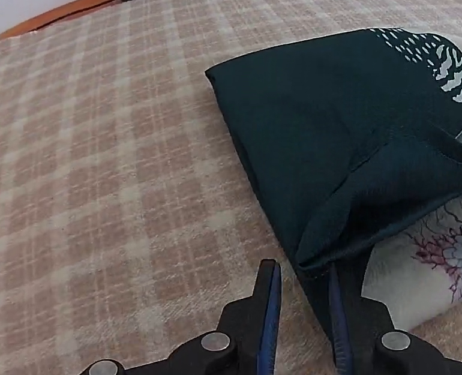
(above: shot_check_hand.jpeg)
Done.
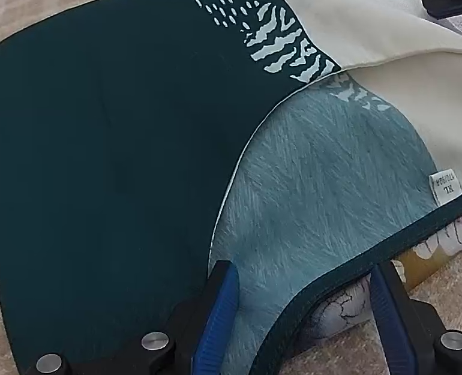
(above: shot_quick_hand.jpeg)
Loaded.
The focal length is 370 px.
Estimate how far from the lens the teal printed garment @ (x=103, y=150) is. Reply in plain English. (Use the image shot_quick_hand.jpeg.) Roughly 14.0 centimetres.
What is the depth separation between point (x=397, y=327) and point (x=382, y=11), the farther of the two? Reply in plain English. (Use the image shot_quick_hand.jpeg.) 8.6 centimetres.
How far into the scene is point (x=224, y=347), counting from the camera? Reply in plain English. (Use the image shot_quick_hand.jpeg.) 9.4 centimetres or so.
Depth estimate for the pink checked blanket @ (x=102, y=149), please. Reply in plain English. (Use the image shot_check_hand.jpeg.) The pink checked blanket @ (x=102, y=149) sits about 24.1 centimetres away.
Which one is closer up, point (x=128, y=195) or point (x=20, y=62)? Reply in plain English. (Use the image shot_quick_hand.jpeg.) The closer one is point (x=128, y=195).
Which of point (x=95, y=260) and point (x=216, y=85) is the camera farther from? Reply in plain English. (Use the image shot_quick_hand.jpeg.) Point (x=216, y=85) is deeper.
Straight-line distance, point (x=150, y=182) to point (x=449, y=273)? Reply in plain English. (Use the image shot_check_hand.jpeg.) Straight line: 16.8 centimetres.
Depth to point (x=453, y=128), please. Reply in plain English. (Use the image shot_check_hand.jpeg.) Maybe 18.4 centimetres.
